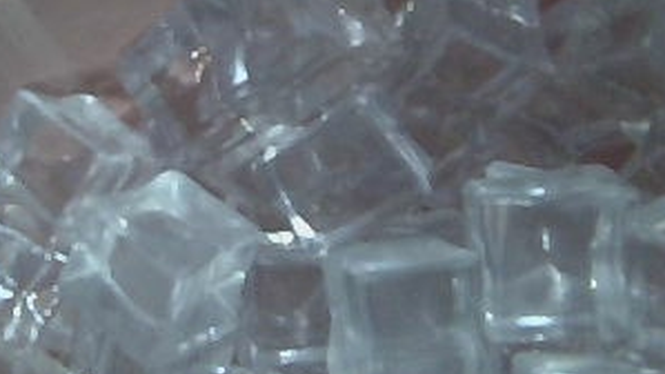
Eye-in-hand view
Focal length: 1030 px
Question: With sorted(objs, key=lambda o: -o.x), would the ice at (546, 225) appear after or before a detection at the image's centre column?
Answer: before

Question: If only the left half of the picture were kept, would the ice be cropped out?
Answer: yes

